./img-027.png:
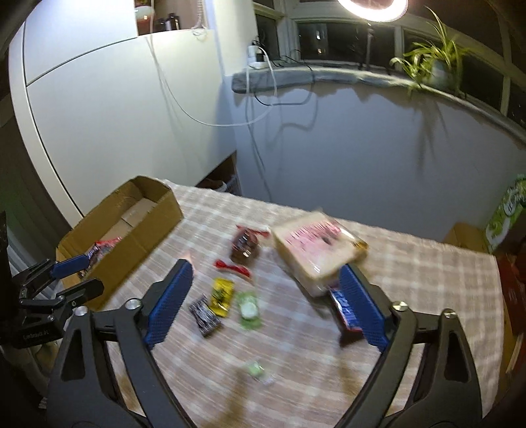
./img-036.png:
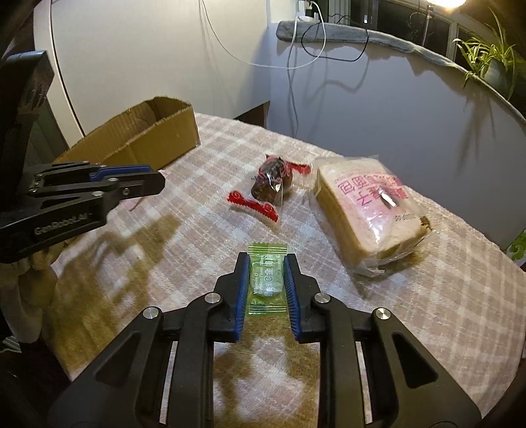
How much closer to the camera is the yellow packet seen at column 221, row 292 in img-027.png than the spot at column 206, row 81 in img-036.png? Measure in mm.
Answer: 224 mm
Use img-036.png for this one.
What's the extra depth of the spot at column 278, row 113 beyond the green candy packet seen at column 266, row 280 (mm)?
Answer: 615 mm
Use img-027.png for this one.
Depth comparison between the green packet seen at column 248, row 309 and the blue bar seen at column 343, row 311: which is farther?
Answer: The green packet
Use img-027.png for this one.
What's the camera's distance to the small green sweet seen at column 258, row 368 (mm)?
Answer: 160 mm
